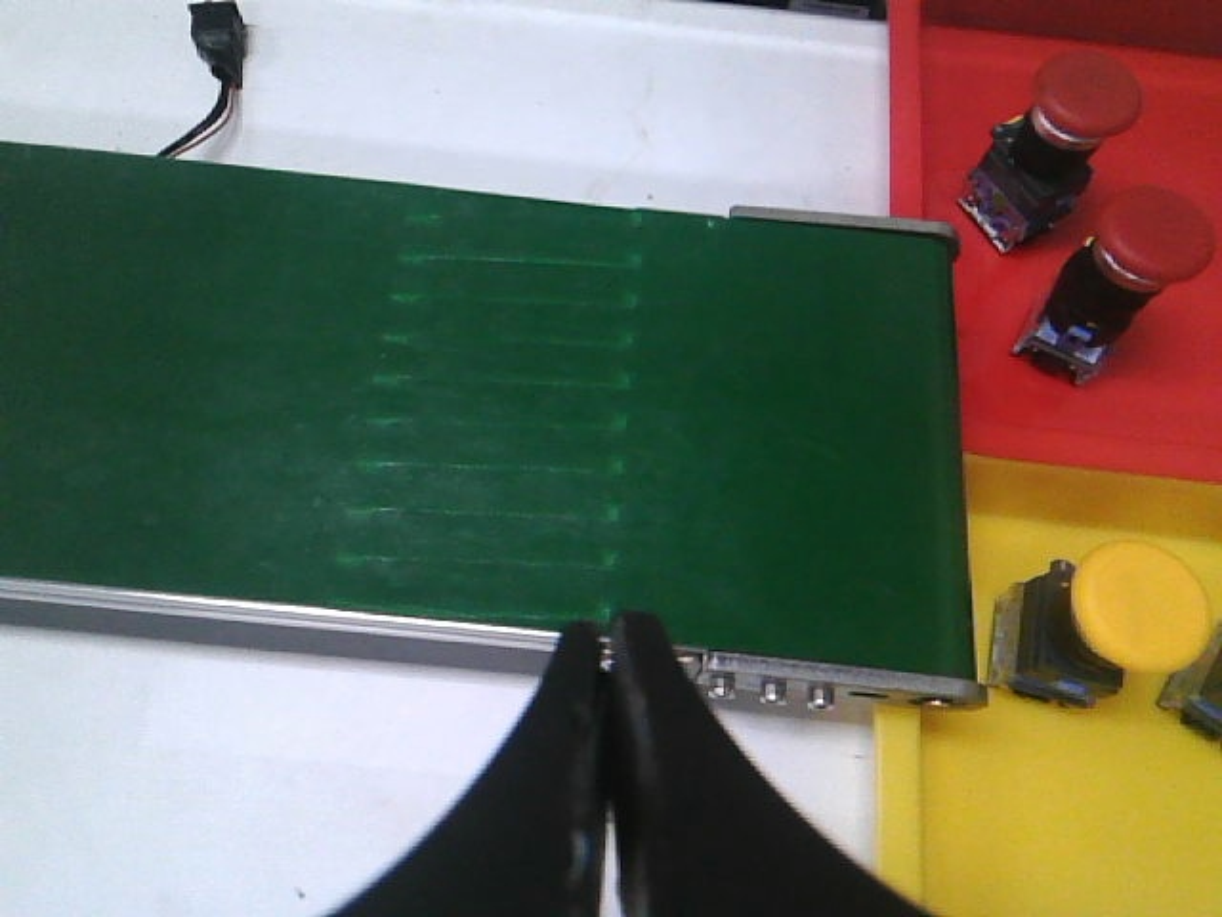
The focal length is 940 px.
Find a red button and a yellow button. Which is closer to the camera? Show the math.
Red button: at (1089, 94), depth ≈ 33.7 cm
Yellow button: at (1138, 602), depth ≈ 26.3 cm
Depths: 26.3 < 33.7
Answer: yellow button
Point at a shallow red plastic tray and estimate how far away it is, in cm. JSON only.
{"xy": [1148, 419], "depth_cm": 36.9}
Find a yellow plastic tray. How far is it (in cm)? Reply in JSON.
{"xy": [1020, 807], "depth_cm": 31.2}
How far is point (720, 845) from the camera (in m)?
0.069
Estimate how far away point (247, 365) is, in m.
0.296
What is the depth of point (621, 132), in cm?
42.4
